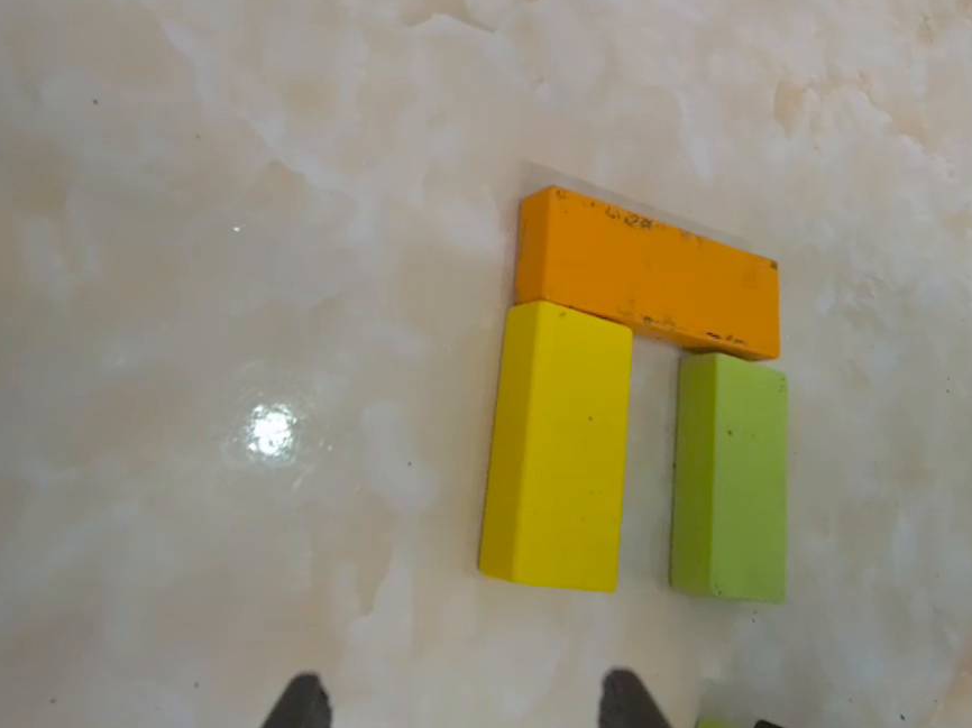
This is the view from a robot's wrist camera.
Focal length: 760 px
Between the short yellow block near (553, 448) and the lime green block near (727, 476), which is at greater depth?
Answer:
lime green block
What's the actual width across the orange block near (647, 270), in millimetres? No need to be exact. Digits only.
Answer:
30
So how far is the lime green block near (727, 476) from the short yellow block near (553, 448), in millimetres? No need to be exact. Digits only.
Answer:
58
